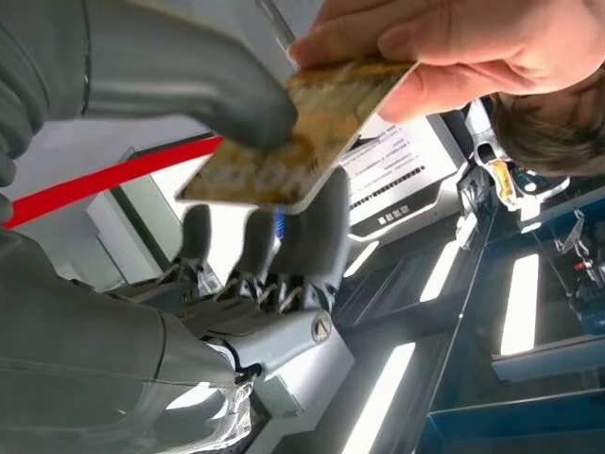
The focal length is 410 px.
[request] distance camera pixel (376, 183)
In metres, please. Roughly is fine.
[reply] Close to 5.53 m.
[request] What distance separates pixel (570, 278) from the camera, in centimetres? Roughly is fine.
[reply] It's 198 cm away.
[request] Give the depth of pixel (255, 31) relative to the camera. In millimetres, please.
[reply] The camera is 1410 mm from pixel (255, 31).
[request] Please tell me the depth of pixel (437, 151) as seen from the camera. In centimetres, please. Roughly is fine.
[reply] The depth is 521 cm.
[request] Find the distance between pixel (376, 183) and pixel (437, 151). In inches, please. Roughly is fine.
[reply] Roughly 34 in in a straight line.
